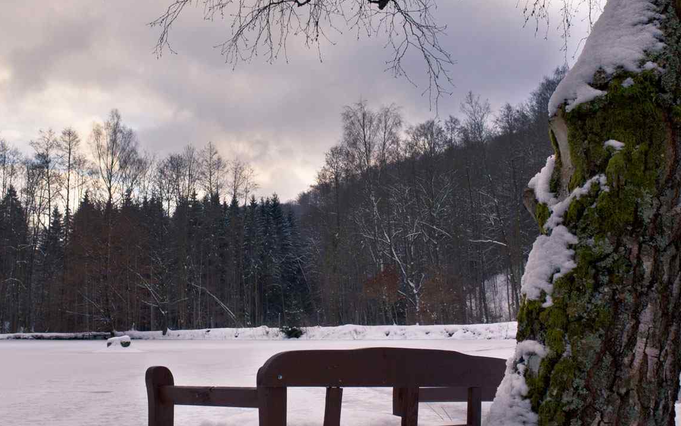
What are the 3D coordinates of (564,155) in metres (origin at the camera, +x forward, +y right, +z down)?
(2.59, 0.80, -0.21)

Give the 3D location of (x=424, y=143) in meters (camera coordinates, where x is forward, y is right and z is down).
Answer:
(39.56, 4.63, -3.90)

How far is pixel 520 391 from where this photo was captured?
8.17ft

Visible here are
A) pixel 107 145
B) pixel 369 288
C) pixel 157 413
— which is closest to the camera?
pixel 157 413

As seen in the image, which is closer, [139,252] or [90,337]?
[90,337]

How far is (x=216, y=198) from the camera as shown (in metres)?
49.0

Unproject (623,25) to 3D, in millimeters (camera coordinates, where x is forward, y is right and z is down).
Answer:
(2497, 973, -647)

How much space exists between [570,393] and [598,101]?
98cm

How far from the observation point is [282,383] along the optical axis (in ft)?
7.99

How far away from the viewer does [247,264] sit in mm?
51196

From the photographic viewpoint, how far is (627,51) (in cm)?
243

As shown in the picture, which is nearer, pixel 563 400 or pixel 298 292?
pixel 563 400

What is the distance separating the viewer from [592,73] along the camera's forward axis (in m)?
2.49

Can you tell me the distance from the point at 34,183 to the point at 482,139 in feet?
92.1

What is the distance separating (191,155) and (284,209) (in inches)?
1066

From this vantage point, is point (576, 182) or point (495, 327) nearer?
point (576, 182)

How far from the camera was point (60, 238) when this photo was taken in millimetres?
46136

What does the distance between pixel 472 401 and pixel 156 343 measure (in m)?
23.8

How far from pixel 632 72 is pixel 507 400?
119cm

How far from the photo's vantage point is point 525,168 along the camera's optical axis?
36.6 m

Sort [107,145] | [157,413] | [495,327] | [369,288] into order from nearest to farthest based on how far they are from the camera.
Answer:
1. [157,413]
2. [495,327]
3. [369,288]
4. [107,145]

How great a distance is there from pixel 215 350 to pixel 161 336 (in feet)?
44.7

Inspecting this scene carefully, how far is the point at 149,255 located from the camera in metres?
39.4
